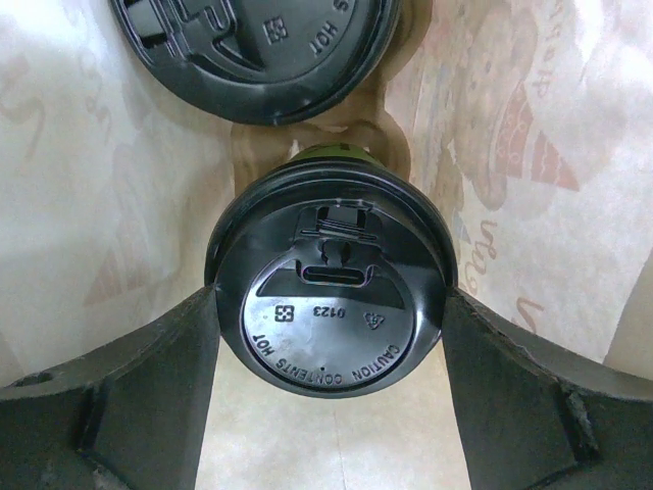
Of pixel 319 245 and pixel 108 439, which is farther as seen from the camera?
pixel 319 245

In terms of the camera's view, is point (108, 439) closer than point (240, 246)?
Yes

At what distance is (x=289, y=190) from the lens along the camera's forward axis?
0.134 metres

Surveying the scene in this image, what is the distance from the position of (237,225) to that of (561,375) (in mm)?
98

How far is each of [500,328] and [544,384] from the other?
2.9cm

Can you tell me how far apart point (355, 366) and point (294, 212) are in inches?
2.29

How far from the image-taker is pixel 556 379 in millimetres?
72

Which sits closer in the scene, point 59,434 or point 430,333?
point 59,434

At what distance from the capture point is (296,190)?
0.436 ft

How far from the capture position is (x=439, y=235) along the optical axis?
139mm

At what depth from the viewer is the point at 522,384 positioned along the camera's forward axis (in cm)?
8.2

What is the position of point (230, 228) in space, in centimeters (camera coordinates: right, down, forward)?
(-3.0, -0.5, 14.0)

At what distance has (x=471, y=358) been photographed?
4.46 inches

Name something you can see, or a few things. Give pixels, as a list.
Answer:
- paper bag (569, 153)

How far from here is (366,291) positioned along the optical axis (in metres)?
0.139

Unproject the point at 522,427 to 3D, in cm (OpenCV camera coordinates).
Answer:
(3.7, 3.4, 8.2)

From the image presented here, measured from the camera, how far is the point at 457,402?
0.416ft
